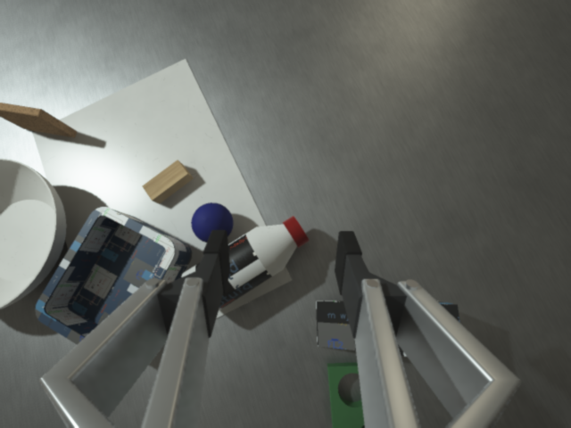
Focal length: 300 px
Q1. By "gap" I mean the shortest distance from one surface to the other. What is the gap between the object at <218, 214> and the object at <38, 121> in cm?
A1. 19.8 cm

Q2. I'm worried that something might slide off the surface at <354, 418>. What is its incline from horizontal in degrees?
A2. 0°

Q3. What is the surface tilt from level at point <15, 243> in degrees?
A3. 0°

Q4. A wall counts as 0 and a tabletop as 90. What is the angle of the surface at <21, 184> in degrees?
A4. 44°

